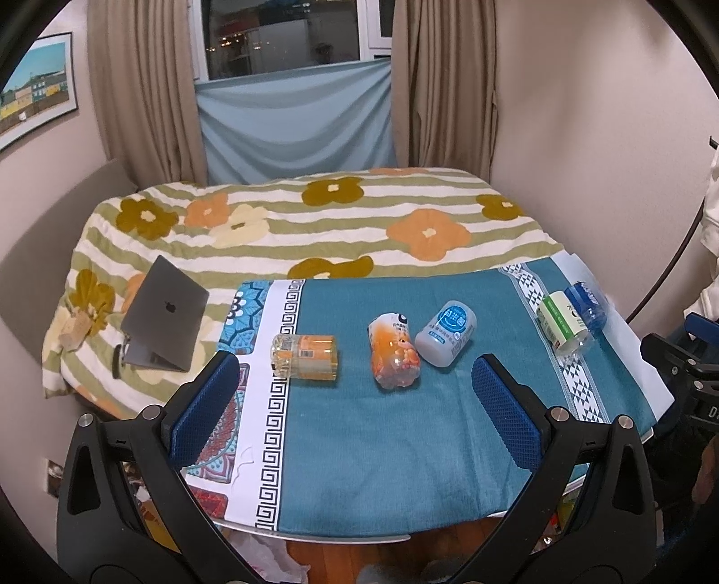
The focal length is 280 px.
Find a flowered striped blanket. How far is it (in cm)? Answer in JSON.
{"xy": [279, 224], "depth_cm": 97.3}
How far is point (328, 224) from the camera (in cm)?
96.2
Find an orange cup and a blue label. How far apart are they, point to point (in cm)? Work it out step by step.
Orange cup: pixel (394, 354), depth ~ 31.0 cm
Blue label: pixel (452, 319), depth ~ 33.6 cm
Gap across the image ~ 8.6 cm
Depth gap = 33.6 - 31.0 = 2.6 cm
Total distance = sqrt(gap across the image**2 + depth gap**2) = sqrt(8.6**2 + 2.6**2) = 9.0 cm
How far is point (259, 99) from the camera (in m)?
1.197
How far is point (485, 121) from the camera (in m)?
1.218
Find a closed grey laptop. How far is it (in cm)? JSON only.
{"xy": [164, 314], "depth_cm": 58.0}
